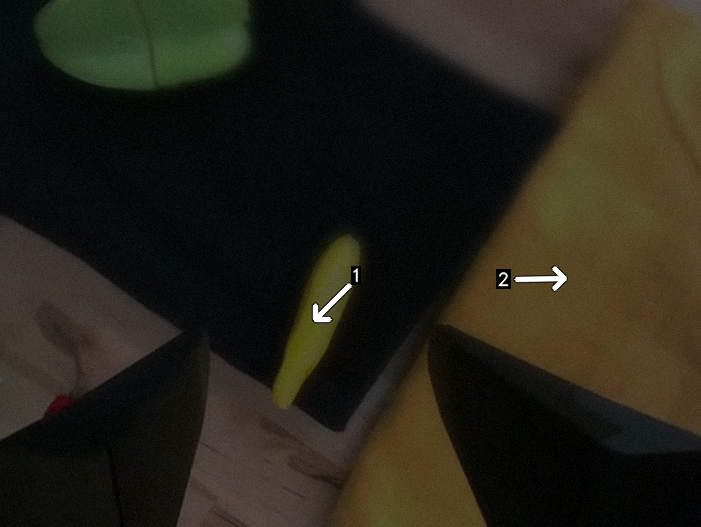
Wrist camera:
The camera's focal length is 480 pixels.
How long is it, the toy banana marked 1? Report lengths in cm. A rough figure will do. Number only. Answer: 7
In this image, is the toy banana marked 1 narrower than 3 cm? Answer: Yes
